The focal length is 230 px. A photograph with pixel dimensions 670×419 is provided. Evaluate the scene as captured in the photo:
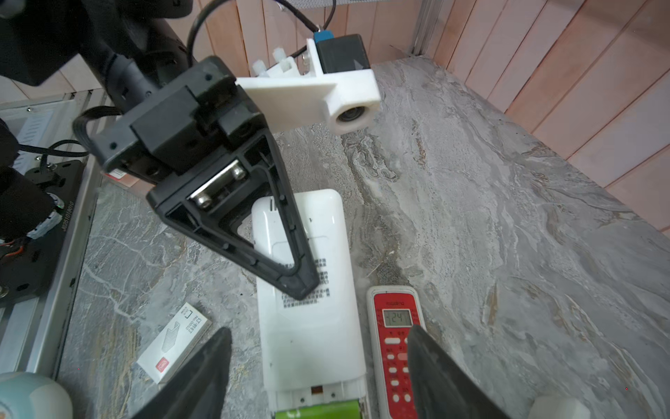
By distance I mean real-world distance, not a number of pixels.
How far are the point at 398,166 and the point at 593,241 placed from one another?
25.9 centimetres

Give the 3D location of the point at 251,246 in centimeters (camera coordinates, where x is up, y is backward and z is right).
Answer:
(-2.1, -12.8, -3.7)

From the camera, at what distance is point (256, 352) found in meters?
0.226

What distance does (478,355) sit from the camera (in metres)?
0.227

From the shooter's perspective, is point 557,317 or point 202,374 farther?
point 557,317

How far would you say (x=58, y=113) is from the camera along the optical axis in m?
0.436

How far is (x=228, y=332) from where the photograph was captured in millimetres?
91

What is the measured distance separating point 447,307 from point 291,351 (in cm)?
20.5

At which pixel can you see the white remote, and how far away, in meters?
[309, 326], 0.122 meters

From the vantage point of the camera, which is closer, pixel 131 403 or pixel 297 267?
pixel 297 267

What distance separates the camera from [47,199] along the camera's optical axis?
0.950 feet

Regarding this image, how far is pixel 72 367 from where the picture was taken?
21.7cm

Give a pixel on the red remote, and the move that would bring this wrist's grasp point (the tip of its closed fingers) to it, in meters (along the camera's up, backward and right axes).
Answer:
[396,337], offset (-0.065, -0.125, 0.074)

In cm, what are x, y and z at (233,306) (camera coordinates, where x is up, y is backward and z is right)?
(-10.1, -25.0, -9.0)

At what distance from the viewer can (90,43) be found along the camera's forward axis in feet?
0.432

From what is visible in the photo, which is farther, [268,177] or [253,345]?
[253,345]

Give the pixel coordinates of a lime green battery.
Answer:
[315, 412]

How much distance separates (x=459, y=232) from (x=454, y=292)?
0.079 meters

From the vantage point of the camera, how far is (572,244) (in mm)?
298

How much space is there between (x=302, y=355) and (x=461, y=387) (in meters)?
0.078
